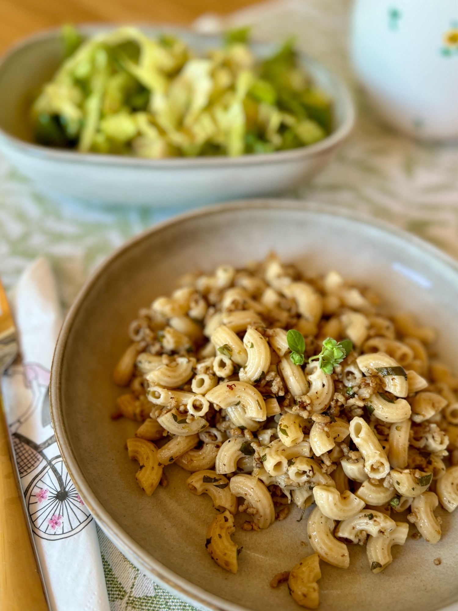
the cooked pasta piece at (222, 542) est. width: 1 cm
length (the shredded lettuce at (177, 99)): 19 cm
larger camera distance the fresh oregano sprig at (332, 353) or the shredded lettuce at (177, 99): The shredded lettuce
